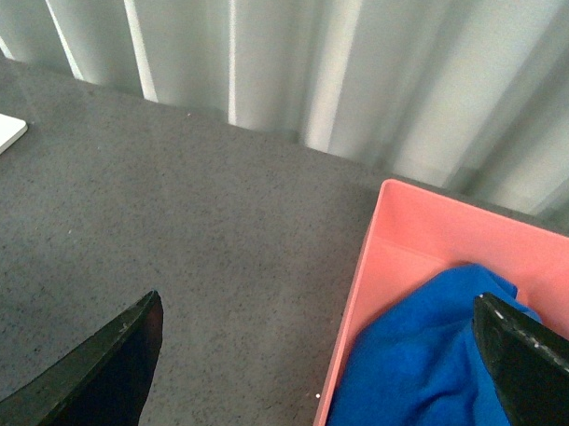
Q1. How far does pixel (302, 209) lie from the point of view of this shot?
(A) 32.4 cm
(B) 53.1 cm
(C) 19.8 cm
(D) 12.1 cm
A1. B

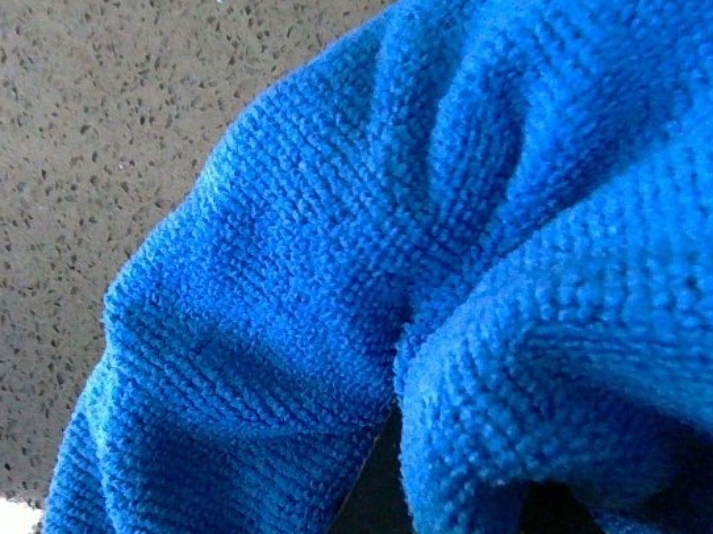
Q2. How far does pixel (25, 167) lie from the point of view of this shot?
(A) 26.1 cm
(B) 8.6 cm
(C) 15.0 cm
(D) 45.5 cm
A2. C

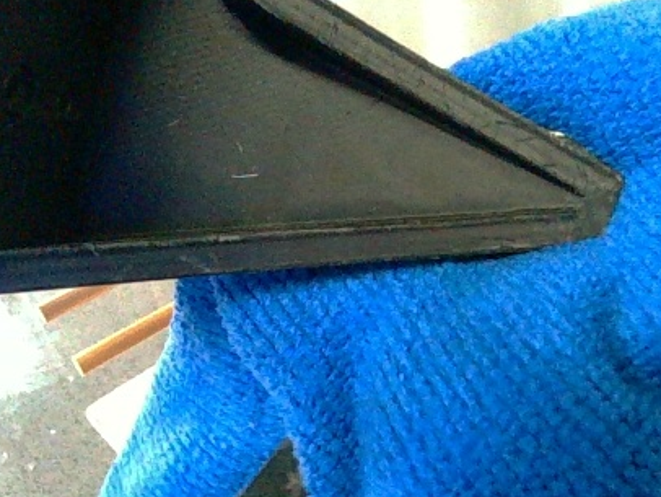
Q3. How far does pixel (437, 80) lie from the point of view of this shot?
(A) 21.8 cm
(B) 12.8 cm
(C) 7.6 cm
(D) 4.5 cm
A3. C

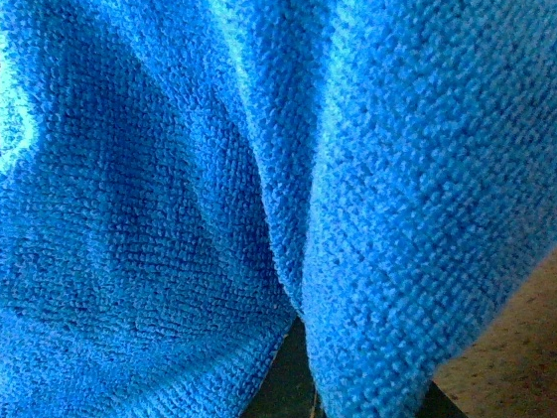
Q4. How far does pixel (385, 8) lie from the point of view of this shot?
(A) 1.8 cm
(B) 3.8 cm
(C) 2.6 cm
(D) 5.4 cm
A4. D

